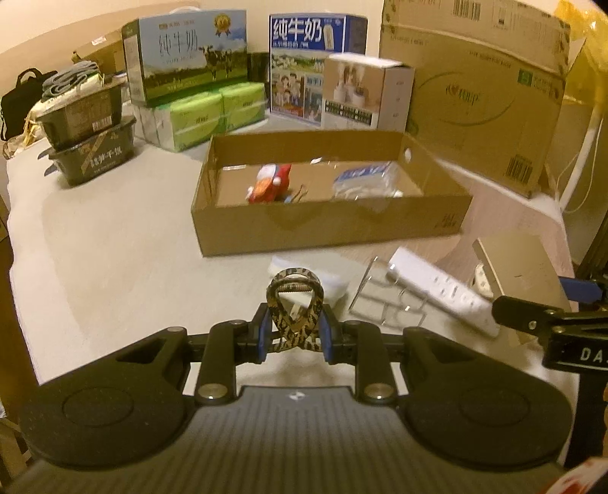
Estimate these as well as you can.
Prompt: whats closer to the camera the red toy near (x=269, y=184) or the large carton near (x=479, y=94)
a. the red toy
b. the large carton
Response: a. the red toy

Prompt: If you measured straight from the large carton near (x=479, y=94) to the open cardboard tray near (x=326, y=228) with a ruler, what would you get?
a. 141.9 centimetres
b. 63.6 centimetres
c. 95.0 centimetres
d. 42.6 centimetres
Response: d. 42.6 centimetres

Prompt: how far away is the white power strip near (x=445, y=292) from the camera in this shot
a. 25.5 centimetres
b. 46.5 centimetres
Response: a. 25.5 centimetres

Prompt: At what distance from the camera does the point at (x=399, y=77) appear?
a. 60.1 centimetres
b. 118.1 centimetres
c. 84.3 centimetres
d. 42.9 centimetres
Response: d. 42.9 centimetres

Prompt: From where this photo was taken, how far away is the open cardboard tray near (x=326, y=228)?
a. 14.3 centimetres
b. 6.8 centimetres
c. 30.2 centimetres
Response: c. 30.2 centimetres

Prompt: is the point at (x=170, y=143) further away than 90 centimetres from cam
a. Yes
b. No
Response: b. No

